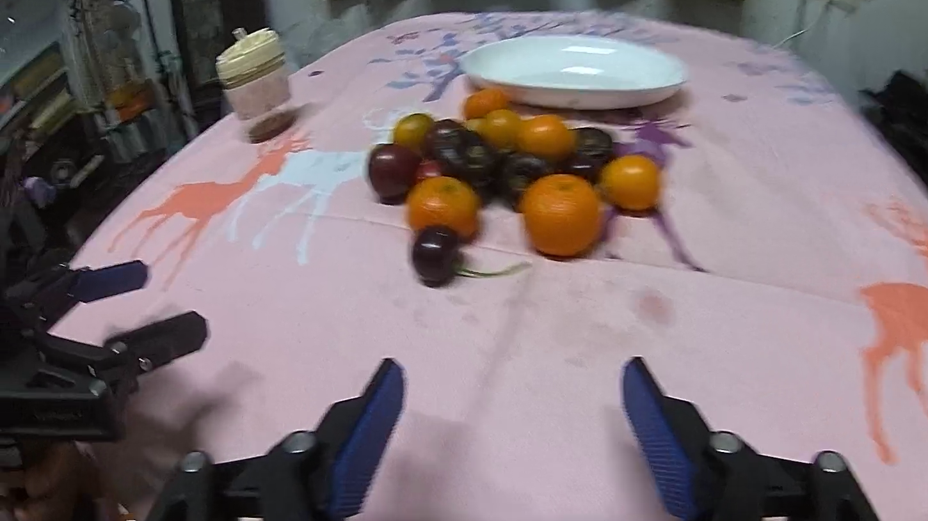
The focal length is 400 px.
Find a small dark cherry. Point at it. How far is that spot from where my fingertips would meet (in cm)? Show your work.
Where the fingertips would meet: at (517, 371), depth: about 12.9 cm
Small dark cherry: at (436, 254), depth: about 19.0 cm
Ahead = object depth - fingertip depth = 19.0 - 12.9 = 6.1 cm
Right of the fingertips: about -3.9 cm
Down from the fingertips: about -4.1 cm
Straight-line distance = sqrt(ahead^2 + right^2 + down^2) = sqrt(6.1^2 + (-3.9)^2 + (-4.1)^2) = 8.3 cm
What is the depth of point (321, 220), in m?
0.251
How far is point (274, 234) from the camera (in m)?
0.244
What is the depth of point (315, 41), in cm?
108.3
